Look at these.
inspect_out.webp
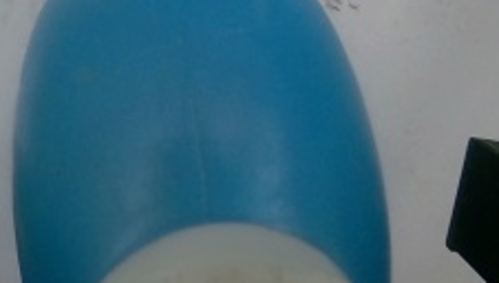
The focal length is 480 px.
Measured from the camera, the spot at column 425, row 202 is 0.256 meters away.
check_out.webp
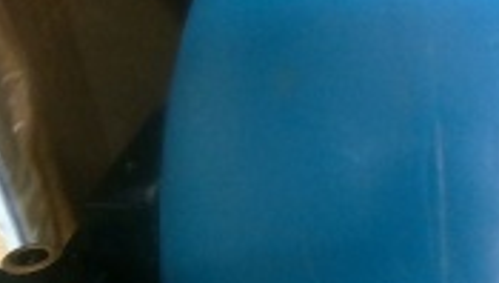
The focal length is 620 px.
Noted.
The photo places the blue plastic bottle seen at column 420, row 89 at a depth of 0.063 meters.
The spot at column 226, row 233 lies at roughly 0.068 meters from the camera.
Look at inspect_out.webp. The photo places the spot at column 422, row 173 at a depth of 0.251 meters.
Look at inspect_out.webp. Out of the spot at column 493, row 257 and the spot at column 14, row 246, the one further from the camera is the spot at column 14, row 246.
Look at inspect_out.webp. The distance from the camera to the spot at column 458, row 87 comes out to 0.243 meters.
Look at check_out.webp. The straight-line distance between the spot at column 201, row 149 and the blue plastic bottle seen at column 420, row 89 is 0.025 meters.
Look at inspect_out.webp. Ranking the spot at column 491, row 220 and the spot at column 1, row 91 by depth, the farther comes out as the spot at column 1, row 91.
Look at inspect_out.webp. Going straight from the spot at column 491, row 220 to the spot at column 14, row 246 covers 0.207 meters.
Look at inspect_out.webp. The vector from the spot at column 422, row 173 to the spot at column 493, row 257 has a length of 0.161 meters.
